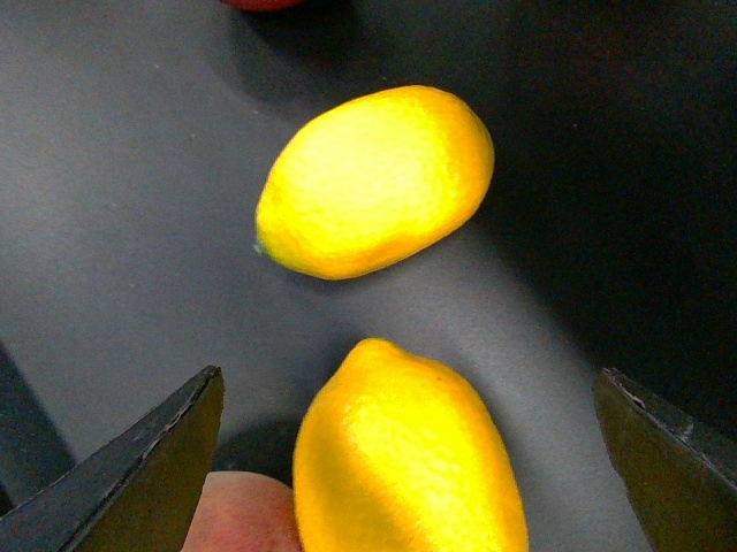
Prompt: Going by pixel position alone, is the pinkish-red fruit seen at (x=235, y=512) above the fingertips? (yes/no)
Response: No.

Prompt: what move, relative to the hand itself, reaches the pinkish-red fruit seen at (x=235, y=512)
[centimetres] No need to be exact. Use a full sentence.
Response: The arm brings its fingertips to the pinkish-red fruit seen at (x=235, y=512) by translating the gripper 4 cm to the left, 5 cm down and 0 cm back.

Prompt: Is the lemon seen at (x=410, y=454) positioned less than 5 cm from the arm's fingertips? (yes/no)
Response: Yes

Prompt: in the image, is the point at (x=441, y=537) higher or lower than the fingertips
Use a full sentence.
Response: In the image, the point at (x=441, y=537) appears lower than the fingertips.

